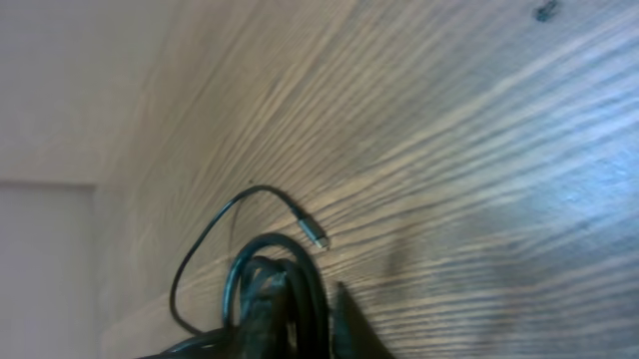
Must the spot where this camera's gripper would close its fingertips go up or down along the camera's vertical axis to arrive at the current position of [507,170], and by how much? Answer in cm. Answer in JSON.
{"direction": "up", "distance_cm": 3.9}

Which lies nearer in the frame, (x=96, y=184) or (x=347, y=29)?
(x=347, y=29)

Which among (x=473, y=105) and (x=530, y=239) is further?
(x=473, y=105)

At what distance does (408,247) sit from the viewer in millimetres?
191

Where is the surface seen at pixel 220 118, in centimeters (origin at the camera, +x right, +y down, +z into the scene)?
(-11.0, -6.8, 36.9)

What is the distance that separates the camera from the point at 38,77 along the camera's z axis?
521 mm

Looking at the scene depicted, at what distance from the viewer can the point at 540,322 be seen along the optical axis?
0.468 feet

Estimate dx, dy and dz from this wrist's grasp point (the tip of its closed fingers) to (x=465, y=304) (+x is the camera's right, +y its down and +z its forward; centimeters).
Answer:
(7.7, 3.1, 7.2)

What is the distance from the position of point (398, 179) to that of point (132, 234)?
0.586 meters

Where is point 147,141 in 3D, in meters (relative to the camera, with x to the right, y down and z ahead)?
(-0.298, -0.065, 0.566)

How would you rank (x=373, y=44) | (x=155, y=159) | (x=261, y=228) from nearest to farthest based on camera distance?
(x=373, y=44) → (x=261, y=228) → (x=155, y=159)

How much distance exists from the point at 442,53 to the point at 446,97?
0.026 meters

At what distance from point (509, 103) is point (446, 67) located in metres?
0.040

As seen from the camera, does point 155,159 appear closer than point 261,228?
No

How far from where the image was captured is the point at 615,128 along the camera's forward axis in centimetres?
12.7

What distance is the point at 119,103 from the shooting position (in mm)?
618

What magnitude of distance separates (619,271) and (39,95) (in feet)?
2.479

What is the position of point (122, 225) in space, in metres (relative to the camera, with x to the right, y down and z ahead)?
(-0.401, 0.099, 0.663)

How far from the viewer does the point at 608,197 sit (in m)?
0.128

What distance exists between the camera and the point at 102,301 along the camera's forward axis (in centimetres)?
77.2

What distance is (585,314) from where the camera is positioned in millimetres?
132

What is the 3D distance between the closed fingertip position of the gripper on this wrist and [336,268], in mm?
141

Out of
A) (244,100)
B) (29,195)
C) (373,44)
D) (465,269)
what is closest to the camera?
(465,269)

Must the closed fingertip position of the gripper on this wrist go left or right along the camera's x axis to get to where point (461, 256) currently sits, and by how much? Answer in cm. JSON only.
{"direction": "right", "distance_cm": 7.6}

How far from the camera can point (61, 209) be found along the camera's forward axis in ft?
2.797

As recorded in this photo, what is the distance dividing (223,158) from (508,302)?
29.5 cm

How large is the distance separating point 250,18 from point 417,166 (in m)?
0.247
